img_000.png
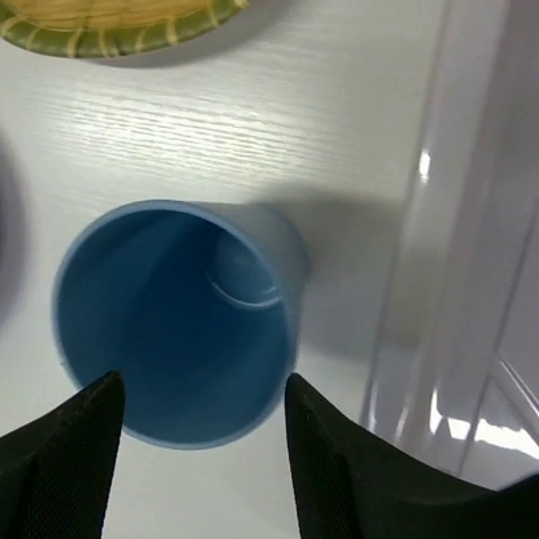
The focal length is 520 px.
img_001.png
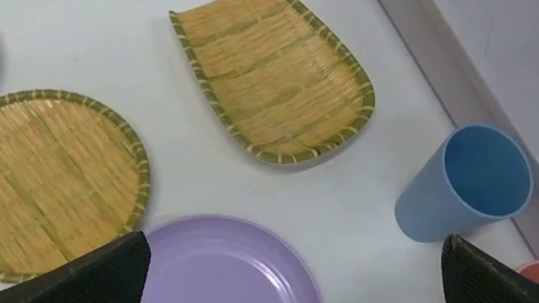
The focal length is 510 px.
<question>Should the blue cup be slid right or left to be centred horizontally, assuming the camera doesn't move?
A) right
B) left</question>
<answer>B) left</answer>
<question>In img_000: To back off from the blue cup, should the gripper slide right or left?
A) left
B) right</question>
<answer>B) right</answer>
